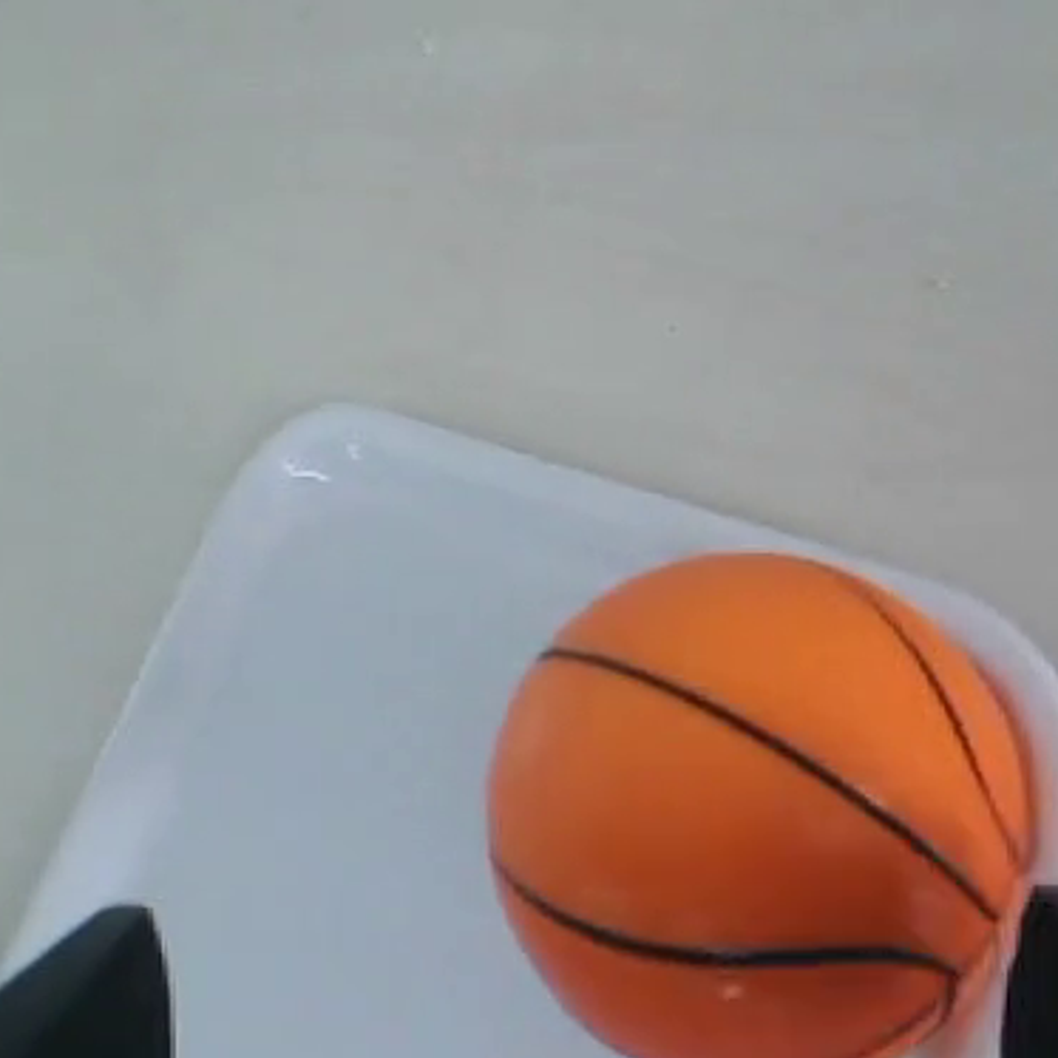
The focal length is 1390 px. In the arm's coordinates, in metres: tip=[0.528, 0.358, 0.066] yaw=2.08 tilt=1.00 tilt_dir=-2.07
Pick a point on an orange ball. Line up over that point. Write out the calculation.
Orange ball: at (761, 818)
Spot straight below the gripper: (705, 1024)
Gap right in the picture ≈ 0.011 m
Gap up in the picture ≈ 0.017 m
Picture right, in the arm's axes = (cos(yaw), sin(yaw)) = (cos(2.08), sin(2.08)) = (-0.487, 0.873)
Picture up, in the arm's axes = (-sin(yaw), cos(yaw)) = (-0.873, -0.487)
Move = gap right * picture right + gap up * picture up = 0.011 * (-0.487, 0.873) + 0.017 * (-0.873, -0.487) = (-0.020, 0.001) m
Target = tip + move = (0.528, 0.358) + (-0.020, 0.001) = (0.508, 0.359) m
Distance to move = sqrt((-0.020)^2 + 0.001^2) = 0.02002 m
Lined up before the move (within 0.02 m)? 0.02002 >= 0.02, so no
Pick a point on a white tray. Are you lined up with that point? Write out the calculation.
White tray: at (341, 940)
Spot straight below the gripper: (705, 1024)
Gap right in the picture ≈ -0.105 m
Gap up in the picture ≈ 0.030 m
Picture right, in the arm's axes = (cos(yaw), sin(yaw)) = (cos(2.08), sin(2.08)) = (-0.487, 0.873)
Picture up, in the arm's axes = (-sin(yaw), cos(yaw)) = (-0.873, -0.487)
Move = gap right * picture right + gap up * picture up = -0.105 * (-0.487, 0.873) + 0.030 * (-0.873, -0.487) = (0.025, -0.106) m
Target = tip + move = (0.528, 0.358) + (0.025, -0.106) = (0.553, 0.252) m
Distance to move = sqrt(0.025^2 + (-0.106)^2) = 0.109 m
Lined up (within 0.02 m)? 0.109 >= 0.02, so no
